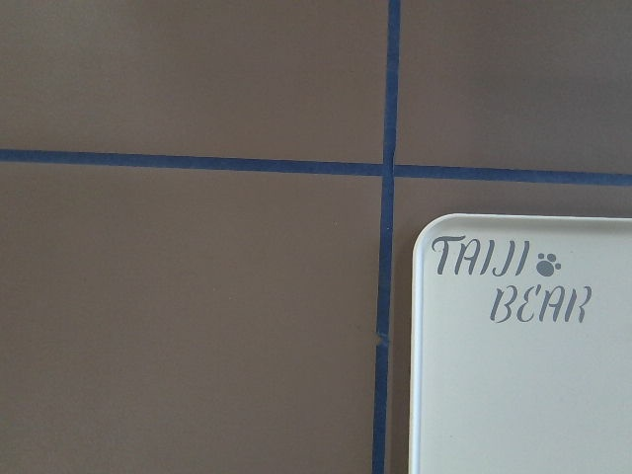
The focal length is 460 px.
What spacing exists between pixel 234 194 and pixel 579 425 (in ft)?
1.085

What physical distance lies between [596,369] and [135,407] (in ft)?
1.210

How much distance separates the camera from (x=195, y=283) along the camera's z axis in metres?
0.368

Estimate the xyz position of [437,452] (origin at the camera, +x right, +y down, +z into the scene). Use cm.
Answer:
(9.6, 16.8, 36.1)

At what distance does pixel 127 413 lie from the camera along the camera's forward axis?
365mm

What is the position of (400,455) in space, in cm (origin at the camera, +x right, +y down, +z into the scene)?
(6.7, 17.2, 36.5)

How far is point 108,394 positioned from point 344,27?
350mm

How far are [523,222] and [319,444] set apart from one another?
240 millimetres

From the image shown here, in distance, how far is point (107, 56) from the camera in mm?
370

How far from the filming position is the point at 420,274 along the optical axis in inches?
14.35

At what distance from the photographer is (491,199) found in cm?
37.0

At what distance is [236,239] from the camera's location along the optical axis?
368 mm

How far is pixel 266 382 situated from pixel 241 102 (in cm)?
22.6

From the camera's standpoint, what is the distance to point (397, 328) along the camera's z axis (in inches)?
14.46

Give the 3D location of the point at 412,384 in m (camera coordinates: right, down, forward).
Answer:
(0.075, 0.113, 0.359)

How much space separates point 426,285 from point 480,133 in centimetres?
13.0

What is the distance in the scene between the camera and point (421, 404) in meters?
0.363

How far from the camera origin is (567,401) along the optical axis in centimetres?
36.4
